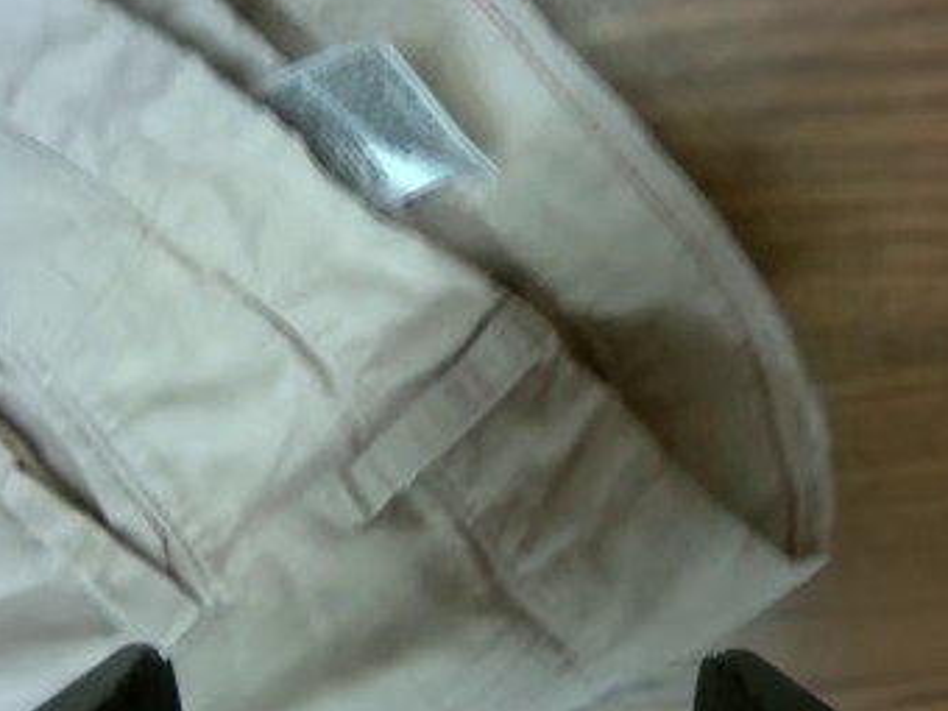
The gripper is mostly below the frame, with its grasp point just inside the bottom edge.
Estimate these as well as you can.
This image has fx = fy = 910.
Q1. L/R offset to the cloth at (29, 394) from the tips, in cm? No need to be exact. Write numbers in words.
A1. left: ten centimetres

Q2. How far does the camera sit from the cloth at (29, 394), in cm? No need to be exact. Write numbers in words.
A2. twenty-three centimetres

